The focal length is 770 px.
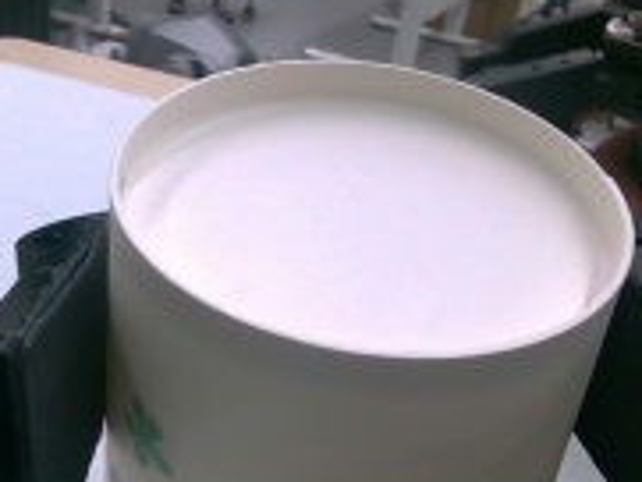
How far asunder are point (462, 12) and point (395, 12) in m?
0.480

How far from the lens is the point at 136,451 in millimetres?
87

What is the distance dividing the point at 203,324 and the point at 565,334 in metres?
0.035

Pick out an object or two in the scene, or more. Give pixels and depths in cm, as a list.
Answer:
- cup (363, 225): 9.0 cm

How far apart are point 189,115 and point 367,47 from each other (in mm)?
3183

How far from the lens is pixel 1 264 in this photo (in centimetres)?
36.5

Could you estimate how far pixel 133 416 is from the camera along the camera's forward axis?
8.6 centimetres

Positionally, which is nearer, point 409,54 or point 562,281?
point 562,281

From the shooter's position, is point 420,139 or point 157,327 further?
point 420,139

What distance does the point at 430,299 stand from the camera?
0.082 meters

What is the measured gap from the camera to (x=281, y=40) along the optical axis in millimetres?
3060

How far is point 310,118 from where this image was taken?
0.106m

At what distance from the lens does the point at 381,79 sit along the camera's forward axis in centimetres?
10.9

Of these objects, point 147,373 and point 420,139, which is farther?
point 420,139

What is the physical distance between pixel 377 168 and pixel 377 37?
11.102 ft

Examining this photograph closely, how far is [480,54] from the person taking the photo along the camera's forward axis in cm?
28.6

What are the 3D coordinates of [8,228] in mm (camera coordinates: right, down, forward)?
(-164, -7, 394)

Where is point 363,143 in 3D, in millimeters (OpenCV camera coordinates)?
(5, -13, 102)
